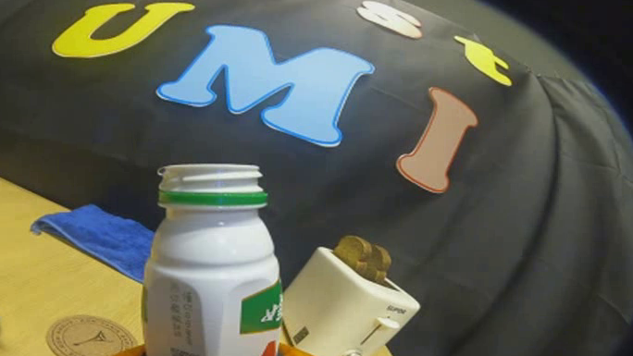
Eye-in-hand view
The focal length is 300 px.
Along the viewing direction, how far away is the surface at (139,210)? Round it.
49cm
I'm trying to figure out if the surface at (356,294) or the surface at (417,147) is closer to the camera. Which?
the surface at (356,294)
Estimate how far from the lens the surface at (419,344) is. Round it.
58cm
